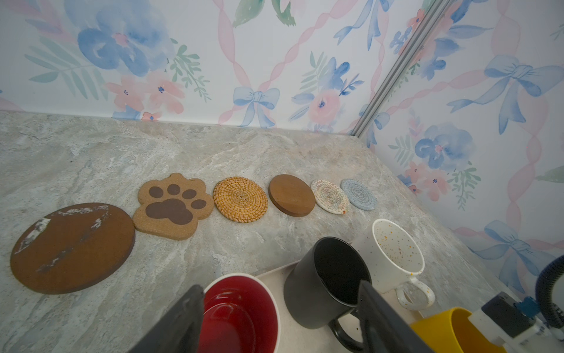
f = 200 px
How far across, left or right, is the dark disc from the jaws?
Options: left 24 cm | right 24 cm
left 24 cm
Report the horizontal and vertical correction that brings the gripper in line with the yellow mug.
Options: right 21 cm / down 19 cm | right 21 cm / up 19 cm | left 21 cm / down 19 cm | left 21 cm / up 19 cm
right 21 cm / down 19 cm
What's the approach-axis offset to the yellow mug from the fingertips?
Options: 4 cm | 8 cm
8 cm
